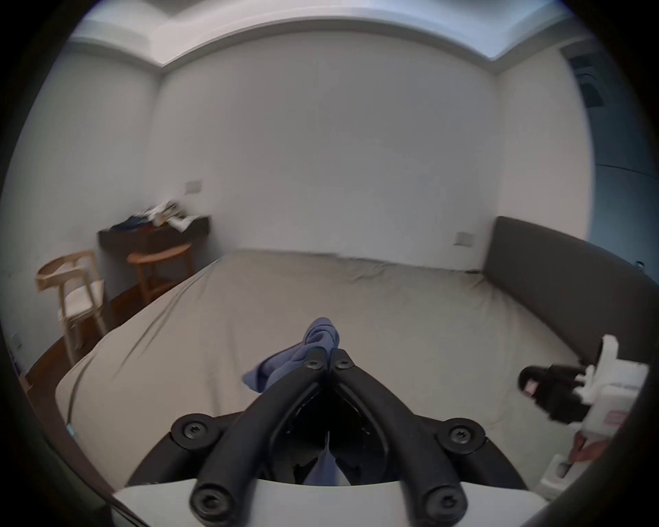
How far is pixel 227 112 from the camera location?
107.4cm

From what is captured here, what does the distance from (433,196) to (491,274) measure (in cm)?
77.5

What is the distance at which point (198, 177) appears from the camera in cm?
125.5

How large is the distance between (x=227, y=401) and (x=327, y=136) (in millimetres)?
1431

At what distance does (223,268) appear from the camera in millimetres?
1016

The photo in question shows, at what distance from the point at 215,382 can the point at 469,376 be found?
70.0 cm

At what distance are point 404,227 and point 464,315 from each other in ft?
2.470

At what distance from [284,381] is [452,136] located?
1.646 m

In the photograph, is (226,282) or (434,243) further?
(434,243)

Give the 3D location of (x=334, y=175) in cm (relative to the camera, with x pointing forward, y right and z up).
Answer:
(121.7, 2.8, 59.4)

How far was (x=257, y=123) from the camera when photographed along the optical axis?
1.111 metres

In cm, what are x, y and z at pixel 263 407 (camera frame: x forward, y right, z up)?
(5.6, -2.4, -5.2)

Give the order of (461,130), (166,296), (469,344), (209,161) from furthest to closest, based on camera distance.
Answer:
(209,161)
(461,130)
(166,296)
(469,344)

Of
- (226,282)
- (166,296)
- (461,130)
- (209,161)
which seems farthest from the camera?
(209,161)

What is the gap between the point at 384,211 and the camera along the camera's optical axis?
127.2 centimetres

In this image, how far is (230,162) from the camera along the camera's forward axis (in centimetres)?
121.5

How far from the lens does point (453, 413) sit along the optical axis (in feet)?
1.049

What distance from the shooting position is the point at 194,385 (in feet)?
1.127

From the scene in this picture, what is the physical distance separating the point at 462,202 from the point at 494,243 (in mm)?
426

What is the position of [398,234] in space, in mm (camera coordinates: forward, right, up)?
(1317, 483, 215)

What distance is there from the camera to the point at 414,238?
51.89 inches

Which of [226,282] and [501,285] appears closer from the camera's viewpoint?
[226,282]

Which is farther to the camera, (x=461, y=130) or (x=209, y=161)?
(x=209, y=161)
